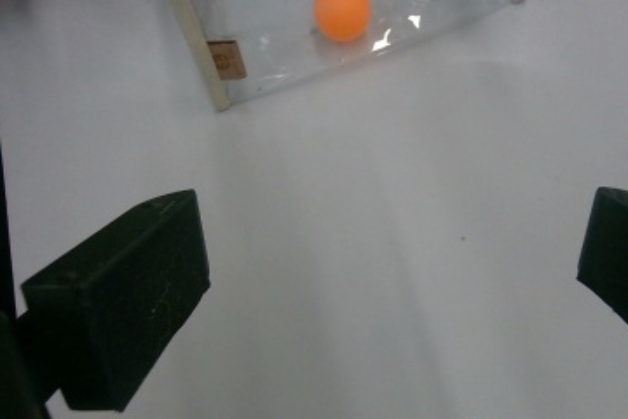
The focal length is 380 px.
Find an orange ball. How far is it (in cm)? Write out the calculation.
Position in the image: (344, 21)
Edges: (316, 20), (368, 20)
Apparent size = 368 - 316 = 52 px
Actual size ~ 3.8 cm
Depth = focal length * actual size / apparent size = 380 * 3.8 / 52 = 27.8 cm
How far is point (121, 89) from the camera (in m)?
0.29
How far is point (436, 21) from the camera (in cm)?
28.9
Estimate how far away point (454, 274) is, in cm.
24.3
